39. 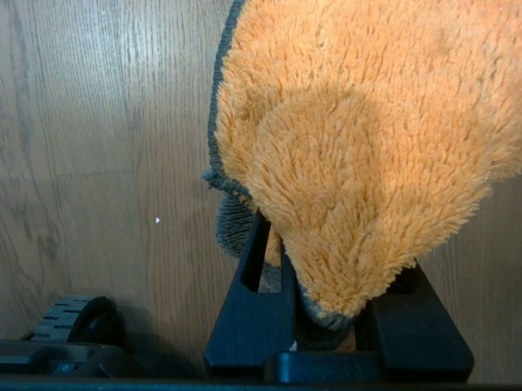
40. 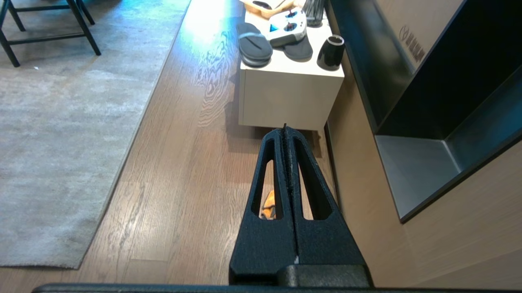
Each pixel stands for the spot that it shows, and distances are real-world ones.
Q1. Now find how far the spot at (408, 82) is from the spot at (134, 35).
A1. Roughly 167.1 centimetres

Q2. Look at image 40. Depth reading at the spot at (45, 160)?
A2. Roughly 108.0 centimetres

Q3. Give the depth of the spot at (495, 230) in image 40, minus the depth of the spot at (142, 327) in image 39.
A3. -16.4 centimetres

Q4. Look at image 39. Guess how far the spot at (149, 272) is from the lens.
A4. Roughly 59.4 centimetres

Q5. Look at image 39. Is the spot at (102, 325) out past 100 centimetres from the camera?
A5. No

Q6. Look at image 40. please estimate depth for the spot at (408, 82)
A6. Roughly 68.0 centimetres

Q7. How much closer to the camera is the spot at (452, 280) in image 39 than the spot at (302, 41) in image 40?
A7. 47.0 centimetres

